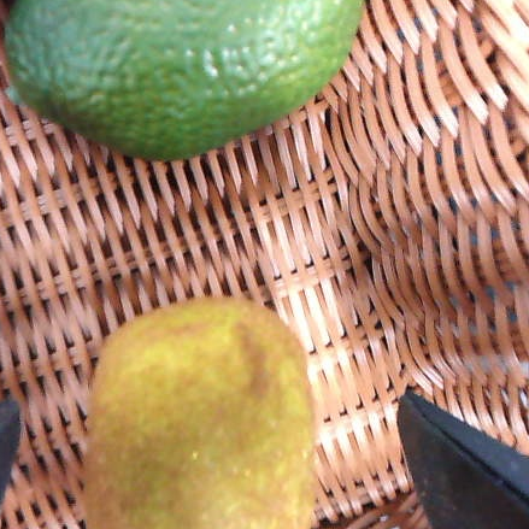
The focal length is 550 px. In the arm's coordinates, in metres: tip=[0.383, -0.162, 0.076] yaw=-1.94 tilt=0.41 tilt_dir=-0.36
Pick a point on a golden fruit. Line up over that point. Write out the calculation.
Golden fruit: pixel (199, 434)
Spot straight below the gripper: (216, 410)
Error right in the picture ≈ -0.003 m
Error up in the picture ≈ -0.002 m
Picture right, in the arm's axes = (cos(yaw), sin(yaw)) = (cos(-1.94), sin(-1.94)) = (-0.361, -0.933)
Picture up, in the arm's axes = (-sin(yaw), cos(yaw)) = (0.933, -0.361)
Move = error right × picture right + error up × picture up = -0.003 × (-0.361, -0.933) + (-0.002) × (0.933, -0.361) = (-0.001, 0.004) m
Goal = tip + move = (0.383, -0.162) + (-0.001, 0.004) = (0.382, -0.158) m
Distance to move = √((-0.001)² + 0.004²) = 0.004 m
Lined up before moving (within 0.02 m)? 0.004 < 0.02, so yes
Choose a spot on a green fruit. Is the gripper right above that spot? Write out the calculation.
Green fruit: pixel (177, 62)
Spot straight below the gripper: (216, 410)
Error right in the picture ≈ -0.008 m
Error up in the picture ≈ 0.073 m
Picture right, in the arm's axes = (cos(yaw), sin(yaw)) = (cos(-1.94), sin(-1.94)) = (-0.361, -0.933)
Picture up, in the arm's axes = (-sin(yaw), cos(yaw)) = (0.933, -0.361)
Move = error right × picture right + error up × picture up = -0.008 × (-0.361, -0.933) + 0.073 × (0.933, -0.361) = (0.071, -0.019) m
Goal = tip + move = (0.383, -0.162) + (0.071, -0.019) = (0.454, -0.181) m
Distance to move = √(0.071² + (-0.019)²) = 0.073 m
Lined up (within 0.02 m)? 0.073 ≥ 0.02, so no
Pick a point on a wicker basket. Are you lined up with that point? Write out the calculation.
Wicker basket: pixel (492, 229)
Spot straight below the gripper: (216, 410)
Error right in the picture ≈ 0.063 m
Error up in the picture ≈ 0.040 m
Picture right, in the arm's axes = (cos(yaw), sin(yaw)) = (cos(-1.94), sin(-1.94)) = (-0.361, -0.933)
Picture up, in the arm's axes = (-sin(yaw), cos(yaw)) = (0.933, -0.361)
Move = error right × picture right + error up × picture up = 0.063 × (-0.361, -0.933) + 0.040 × (0.933, -0.361) = (0.015, -0.073) m
Goal = tip + move = (0.383, -0.162) + (0.015, -0.073) = (0.398, -0.235) m
Distance to move = √(0.015² + (-0.073)²) = 0.075 m
Lined up (within 0.02 m)? 0.075 ≥ 0.02, so no
